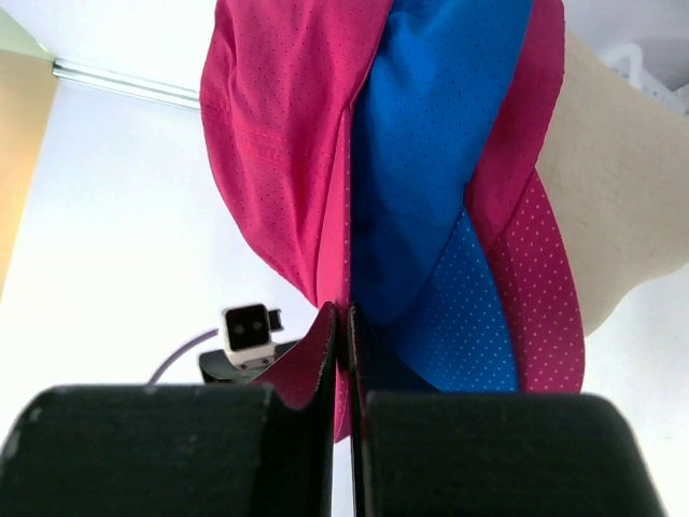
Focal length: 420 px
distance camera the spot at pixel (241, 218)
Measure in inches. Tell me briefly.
Seen from the camera, the spot at pixel (241, 218) lies at a depth of 7.3 in.

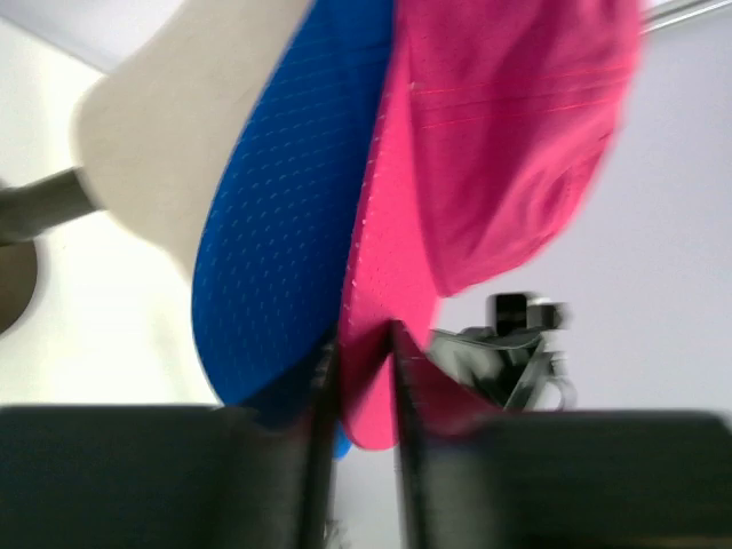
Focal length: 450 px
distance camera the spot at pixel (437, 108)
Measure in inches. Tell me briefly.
Seen from the camera, the spot at pixel (437, 108) lies at a depth of 5.4 in.

